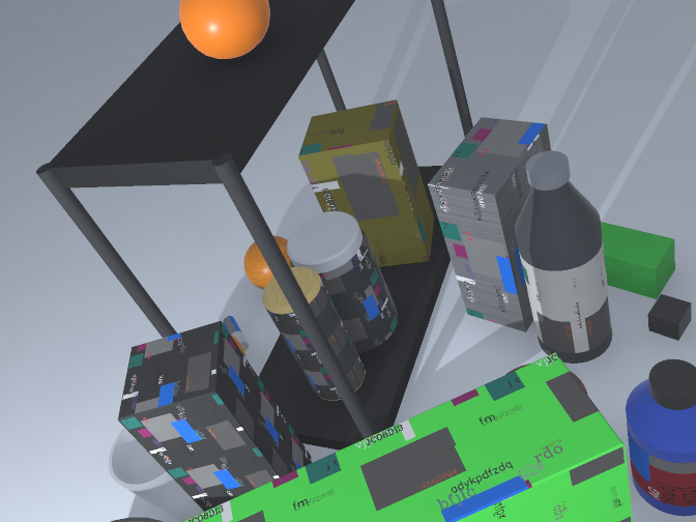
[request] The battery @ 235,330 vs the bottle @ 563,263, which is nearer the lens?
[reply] bottle
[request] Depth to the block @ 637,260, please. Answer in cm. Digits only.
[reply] 63.1
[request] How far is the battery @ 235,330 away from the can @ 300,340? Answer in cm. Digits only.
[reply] 19.9
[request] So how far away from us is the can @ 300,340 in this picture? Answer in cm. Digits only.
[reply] 59.1
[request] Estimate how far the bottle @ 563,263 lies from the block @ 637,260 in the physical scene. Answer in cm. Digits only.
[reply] 12.9
